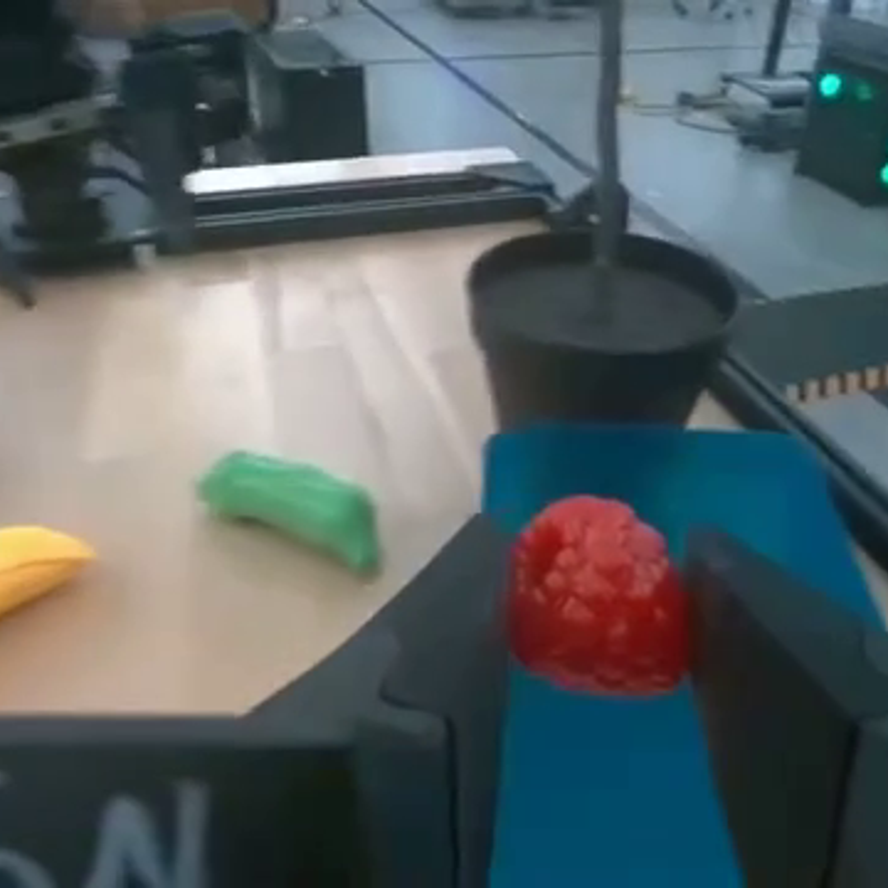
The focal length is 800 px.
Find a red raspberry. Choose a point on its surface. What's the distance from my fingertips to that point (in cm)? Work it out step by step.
Where the fingertips would meet: at (585, 577), depth ≈ 10.9 cm
Red raspberry: at (600, 593), depth ≈ 9.4 cm
Forward = object depth − fingertip depth = 9.4 − 10.9 = -1.5 cm
Right of the fingertips ≈ 0.0 cm
Down from the fingertips ≈ -0.1 cm
Distance = √(forward² + right² + down²) = √((-1.5)² + 0.0² + (-0.1)²) = 1.5 cm
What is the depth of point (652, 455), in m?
0.329
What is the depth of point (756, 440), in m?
0.327
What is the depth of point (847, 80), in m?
3.188
